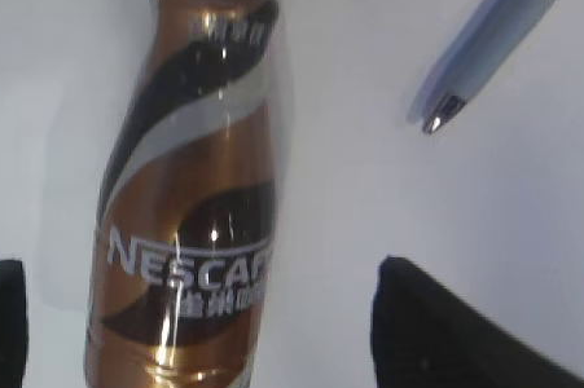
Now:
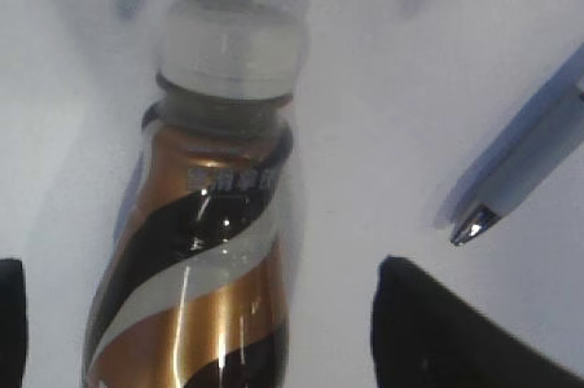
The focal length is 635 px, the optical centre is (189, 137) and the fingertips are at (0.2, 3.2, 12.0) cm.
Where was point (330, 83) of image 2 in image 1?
out of view
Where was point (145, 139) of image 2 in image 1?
[153, 6]
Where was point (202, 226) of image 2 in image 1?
[201, 72]
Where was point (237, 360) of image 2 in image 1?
[230, 199]
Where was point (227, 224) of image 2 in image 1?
[222, 72]
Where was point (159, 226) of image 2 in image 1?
[165, 76]
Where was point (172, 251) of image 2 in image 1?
[176, 97]
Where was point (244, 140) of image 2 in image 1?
out of view
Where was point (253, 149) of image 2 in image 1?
[243, 4]
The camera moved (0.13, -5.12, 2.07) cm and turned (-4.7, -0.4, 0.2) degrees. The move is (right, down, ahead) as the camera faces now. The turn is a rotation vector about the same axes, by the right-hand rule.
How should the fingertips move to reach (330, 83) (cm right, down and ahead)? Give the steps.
In image 1: out of view, so can't triangulate
Depth by eye ≈ 17.4 cm
Right of the camera = (x - centre x) · depth / focal length = (330 - 189) · 17.4 / 635 = 3.9 cm
Down from the camera = (y - centre y) · depth / focal length = (83 - 137) · 17.4 / 635 = -1.5 cm
Offset = (right, down, depth) - fingertips = (3.9, -1.5, 17.4) - (0.2, 3.2, 12.0) = (3.7, -4.7, 5.4) cm
Would the fingertips close on that exact spot? no
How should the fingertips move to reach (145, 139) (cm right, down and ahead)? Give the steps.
In image 1: (153, 6)
Lens distortion: small
With the camera's turn undone = (153, 6) rotated by (4.7, 0.4, -0.2) degrees = (156, -49)
Parallax in y = -49 - 139 = -188 px
Pixels from centre = -49 - 137 = -186 px
Depth = (focal length · move down - pixels from centre · move ahead) / parallax = (635 · (-5.12) - (-186) · 2.07) / (-188) = (-3251.2 - (-385.02)) / (-188) = -2866.18 / (-188) = 15.2 cm
Right of the camera = (x - centre x) · depth / focal length = (145 - 189) · 15.2 / 635 = -1.1 cm
Down from the camera = (y - centre y) · depth / focal length = (139 - 137) · 15.2 / 635 = 0.0 cm
Offset = (right, down, depth) - fingertips = (-1.1, 0.0, 15.2) - (0.2, 3.2, 12.0) = (-1.3, -3.2, 3.2) cm
Would the fingertips close on that exact spot? no
